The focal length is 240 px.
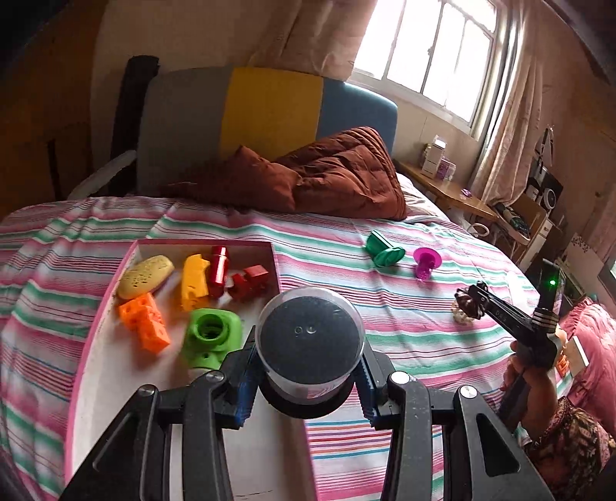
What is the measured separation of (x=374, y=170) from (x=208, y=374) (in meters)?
0.59

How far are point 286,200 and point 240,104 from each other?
0.64m

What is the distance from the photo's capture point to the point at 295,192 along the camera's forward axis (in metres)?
0.42

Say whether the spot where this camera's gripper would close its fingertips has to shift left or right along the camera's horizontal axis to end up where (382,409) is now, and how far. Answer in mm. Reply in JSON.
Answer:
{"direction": "right", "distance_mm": 25}

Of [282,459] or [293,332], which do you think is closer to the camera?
[293,332]

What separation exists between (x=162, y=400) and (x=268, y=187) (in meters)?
0.38

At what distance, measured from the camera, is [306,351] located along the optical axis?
0.08 m

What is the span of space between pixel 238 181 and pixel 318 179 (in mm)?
155

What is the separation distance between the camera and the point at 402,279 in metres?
0.36

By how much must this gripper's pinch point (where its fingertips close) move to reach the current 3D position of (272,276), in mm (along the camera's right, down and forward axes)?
(-37, -26, 138)

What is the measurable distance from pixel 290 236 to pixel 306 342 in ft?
1.01

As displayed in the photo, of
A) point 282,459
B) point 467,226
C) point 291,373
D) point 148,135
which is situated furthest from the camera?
point 467,226

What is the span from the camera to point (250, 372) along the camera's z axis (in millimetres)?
83

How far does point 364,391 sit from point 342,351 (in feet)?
0.06

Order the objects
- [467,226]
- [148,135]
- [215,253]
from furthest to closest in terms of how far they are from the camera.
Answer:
[467,226], [148,135], [215,253]

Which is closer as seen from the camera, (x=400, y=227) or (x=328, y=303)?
(x=328, y=303)

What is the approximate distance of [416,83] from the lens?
1.00 m

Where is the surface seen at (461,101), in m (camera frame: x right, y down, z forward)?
(1.112, -1.194, 1.084)

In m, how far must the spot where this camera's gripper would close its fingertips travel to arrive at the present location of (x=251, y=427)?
0.10

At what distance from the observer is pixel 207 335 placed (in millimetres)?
179

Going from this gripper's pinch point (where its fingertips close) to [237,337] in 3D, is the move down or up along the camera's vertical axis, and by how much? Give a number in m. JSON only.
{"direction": "down", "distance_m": 0.021}

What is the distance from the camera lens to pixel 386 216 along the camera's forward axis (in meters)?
0.52

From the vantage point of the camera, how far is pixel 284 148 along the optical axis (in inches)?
33.19

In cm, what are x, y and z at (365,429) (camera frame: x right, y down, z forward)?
(5.3, 13.9, 16.8)

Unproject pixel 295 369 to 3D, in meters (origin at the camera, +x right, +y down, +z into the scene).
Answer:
(-0.004, 0.034, 0.076)

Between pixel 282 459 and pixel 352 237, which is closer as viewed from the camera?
pixel 282 459

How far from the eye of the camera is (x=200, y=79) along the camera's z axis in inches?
25.26
